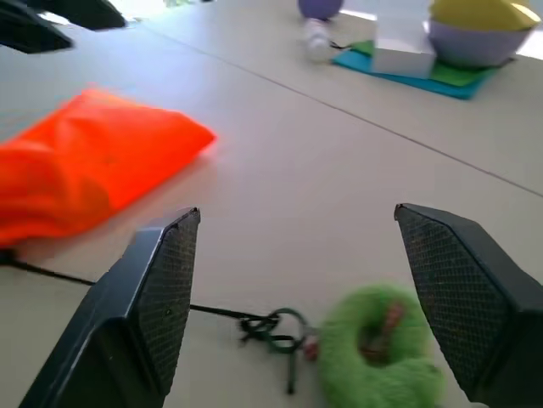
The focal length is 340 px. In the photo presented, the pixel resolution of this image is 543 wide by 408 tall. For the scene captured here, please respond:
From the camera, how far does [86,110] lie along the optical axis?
0.926 ft

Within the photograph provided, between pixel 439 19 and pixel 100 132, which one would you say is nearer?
pixel 100 132

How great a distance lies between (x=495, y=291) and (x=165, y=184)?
26.0 cm

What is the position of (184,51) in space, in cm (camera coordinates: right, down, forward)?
(-13.8, -25.3, 55.6)

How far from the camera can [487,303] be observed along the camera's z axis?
0.062 metres

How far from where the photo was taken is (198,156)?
31.7 cm

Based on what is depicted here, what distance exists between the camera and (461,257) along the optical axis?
0.070 meters

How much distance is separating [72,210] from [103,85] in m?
0.288

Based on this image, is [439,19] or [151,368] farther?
[439,19]

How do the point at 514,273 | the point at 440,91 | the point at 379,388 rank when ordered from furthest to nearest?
the point at 440,91
the point at 379,388
the point at 514,273

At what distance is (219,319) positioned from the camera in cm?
18.7

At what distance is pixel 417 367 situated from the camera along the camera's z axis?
15.1cm

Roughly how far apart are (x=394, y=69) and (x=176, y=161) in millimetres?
341

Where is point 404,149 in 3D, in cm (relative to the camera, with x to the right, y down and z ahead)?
(13.6, -5.4, 33.5)

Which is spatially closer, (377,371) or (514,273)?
(514,273)

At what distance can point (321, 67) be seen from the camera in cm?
50.5

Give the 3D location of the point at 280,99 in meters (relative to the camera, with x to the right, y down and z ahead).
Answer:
(0.016, -0.129, 0.418)

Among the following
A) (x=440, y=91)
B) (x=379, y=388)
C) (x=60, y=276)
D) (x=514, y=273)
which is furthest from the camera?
(x=440, y=91)

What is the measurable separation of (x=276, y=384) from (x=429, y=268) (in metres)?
0.111

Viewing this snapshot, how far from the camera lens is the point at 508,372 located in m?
0.060

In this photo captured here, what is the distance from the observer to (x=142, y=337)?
60 mm

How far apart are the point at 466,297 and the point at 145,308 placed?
0.063 metres

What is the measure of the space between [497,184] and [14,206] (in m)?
0.372
